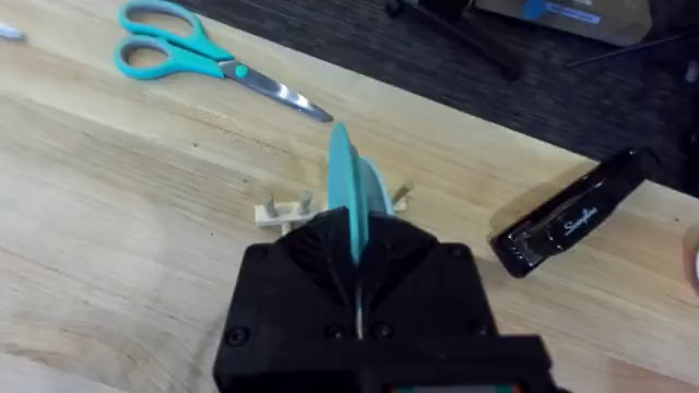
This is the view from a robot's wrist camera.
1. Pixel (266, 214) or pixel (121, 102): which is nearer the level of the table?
pixel (121, 102)
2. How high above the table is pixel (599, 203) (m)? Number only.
0.060
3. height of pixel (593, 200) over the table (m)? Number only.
0.059
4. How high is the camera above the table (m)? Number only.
0.339
